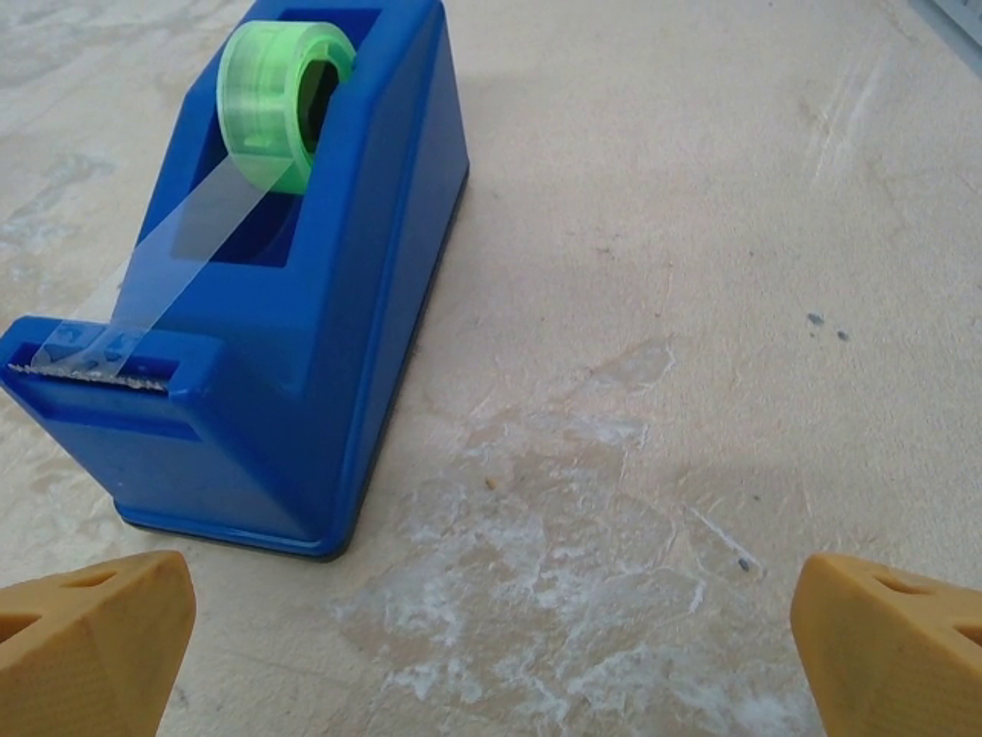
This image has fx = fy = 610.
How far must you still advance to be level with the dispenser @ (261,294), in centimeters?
5.6 centimeters

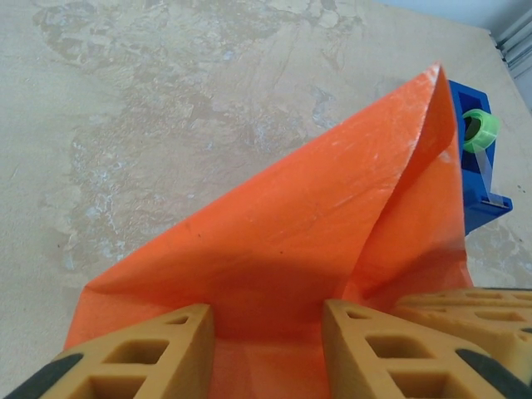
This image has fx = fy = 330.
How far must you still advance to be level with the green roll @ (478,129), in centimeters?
24.6 centimeters

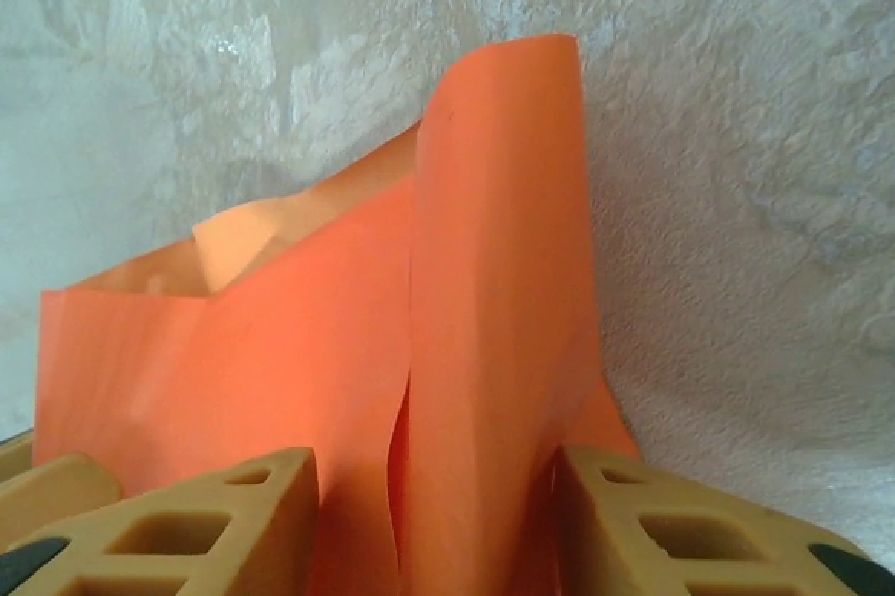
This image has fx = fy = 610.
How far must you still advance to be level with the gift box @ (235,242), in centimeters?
8.6 centimeters

